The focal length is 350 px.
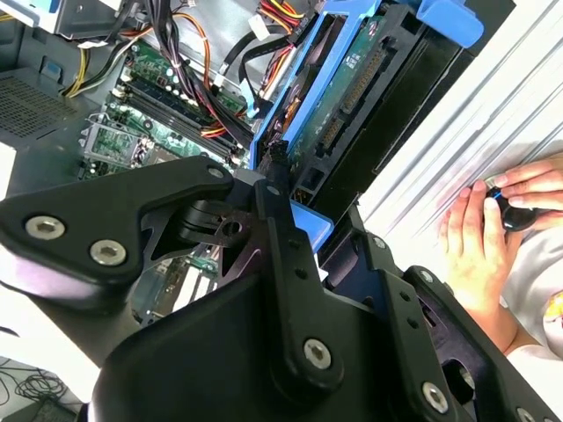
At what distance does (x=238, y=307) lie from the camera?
7.3cm

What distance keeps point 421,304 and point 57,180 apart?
0.429m

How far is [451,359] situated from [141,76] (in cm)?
40.4

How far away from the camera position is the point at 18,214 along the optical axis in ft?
0.209

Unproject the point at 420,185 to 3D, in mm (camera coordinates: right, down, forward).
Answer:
(186, -32, 463)

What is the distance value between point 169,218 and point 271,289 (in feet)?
0.119

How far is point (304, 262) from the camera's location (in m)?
0.087

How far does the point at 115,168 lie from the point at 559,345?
2.297ft

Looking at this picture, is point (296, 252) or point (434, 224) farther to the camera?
point (434, 224)

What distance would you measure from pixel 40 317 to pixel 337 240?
101 mm

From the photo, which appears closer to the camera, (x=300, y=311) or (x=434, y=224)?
(x=300, y=311)

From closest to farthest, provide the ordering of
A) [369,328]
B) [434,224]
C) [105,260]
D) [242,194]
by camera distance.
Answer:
[105,260], [369,328], [242,194], [434,224]

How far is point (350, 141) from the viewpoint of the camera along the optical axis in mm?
125

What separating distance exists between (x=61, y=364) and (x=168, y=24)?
1.006 ft

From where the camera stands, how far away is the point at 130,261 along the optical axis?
67 mm

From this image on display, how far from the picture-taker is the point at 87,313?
2.54 inches

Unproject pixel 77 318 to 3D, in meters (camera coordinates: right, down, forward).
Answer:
(-0.037, 0.020, 0.063)

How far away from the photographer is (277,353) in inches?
2.51

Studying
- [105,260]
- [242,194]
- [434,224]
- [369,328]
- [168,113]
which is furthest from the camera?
[434,224]

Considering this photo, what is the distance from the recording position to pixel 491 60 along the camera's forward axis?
386mm

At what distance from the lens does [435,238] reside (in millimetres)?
503

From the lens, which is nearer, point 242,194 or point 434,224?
point 242,194

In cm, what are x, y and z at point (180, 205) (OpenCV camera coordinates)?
(-2.7, -0.1, 9.5)
